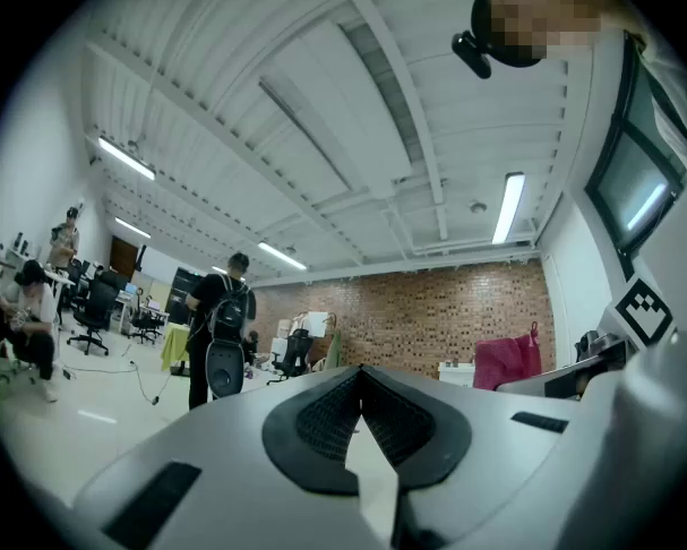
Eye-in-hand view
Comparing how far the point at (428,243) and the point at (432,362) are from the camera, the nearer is the point at (432,362).
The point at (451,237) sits 2.7 meters from the camera.
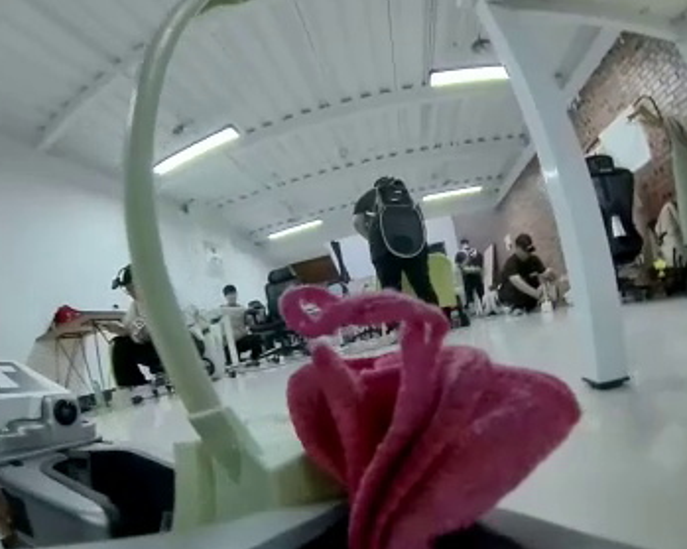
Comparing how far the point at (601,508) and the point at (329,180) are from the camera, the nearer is the point at (601,508).
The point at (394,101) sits 3.5 meters from the camera.
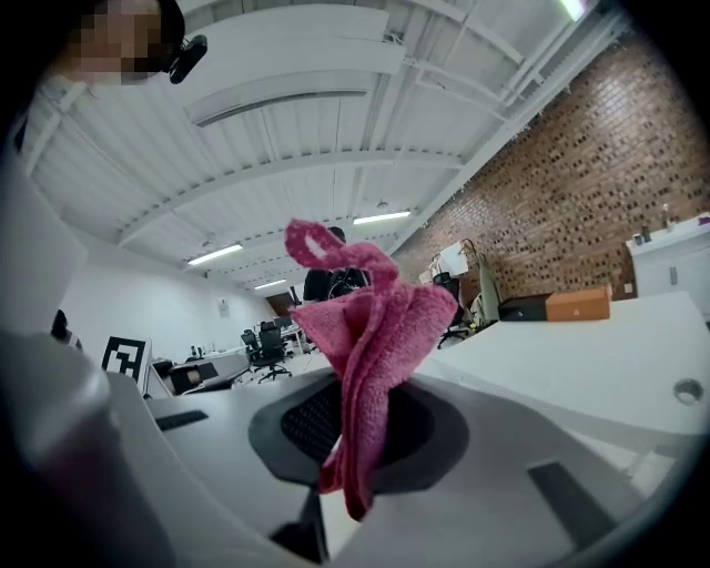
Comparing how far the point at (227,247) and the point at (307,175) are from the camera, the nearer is the point at (307,175).
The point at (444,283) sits 2.4 meters from the camera.
